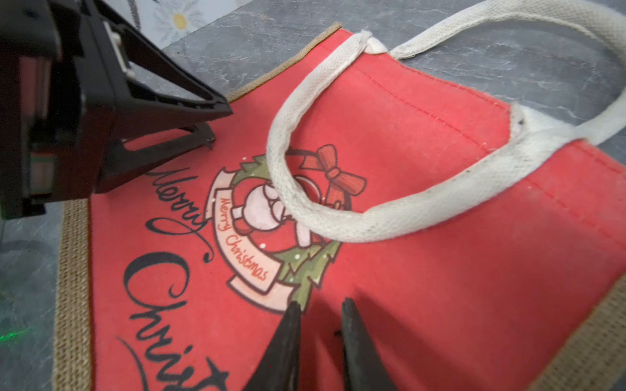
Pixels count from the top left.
**Suppose a robot drags the red cloth near (474, 294) a little to the right. Relative to the image, is that toward the centre or away from the centre?**
Away from the centre.

**Should a hand pushing the white handle near (407, 215) toward the gripper rest on its left side, camera's view?**
No.

